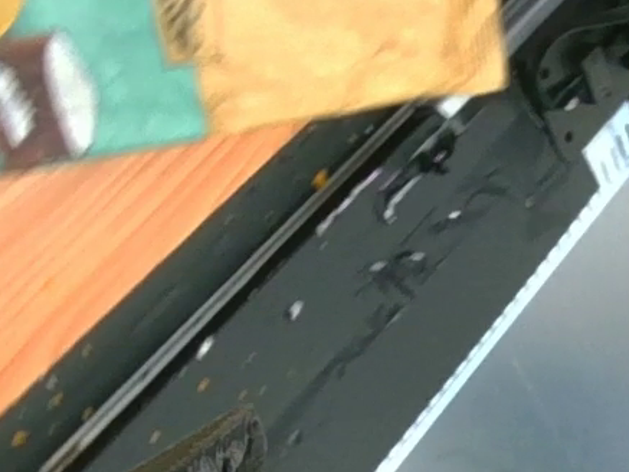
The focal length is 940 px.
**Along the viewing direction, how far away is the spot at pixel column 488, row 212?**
about 46.9 cm

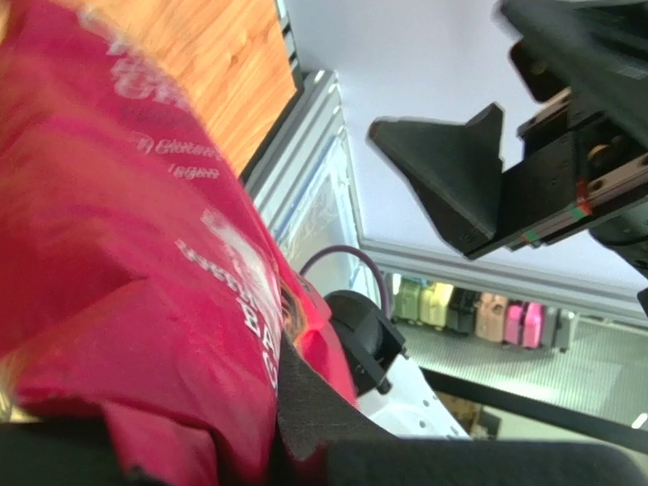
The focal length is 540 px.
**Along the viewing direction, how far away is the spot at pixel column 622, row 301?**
about 68.9 cm

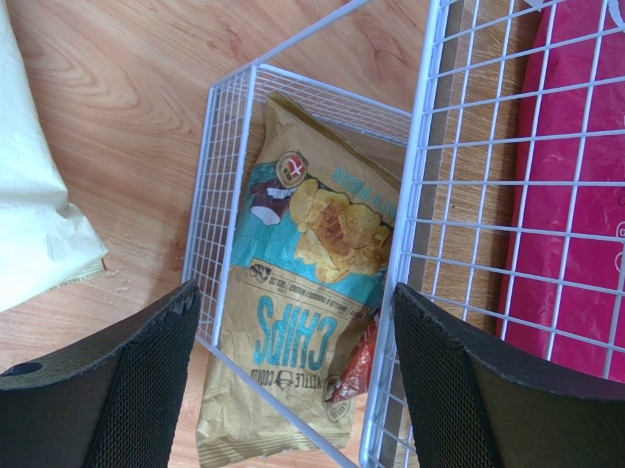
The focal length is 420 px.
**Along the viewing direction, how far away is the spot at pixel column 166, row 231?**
about 34.1 cm

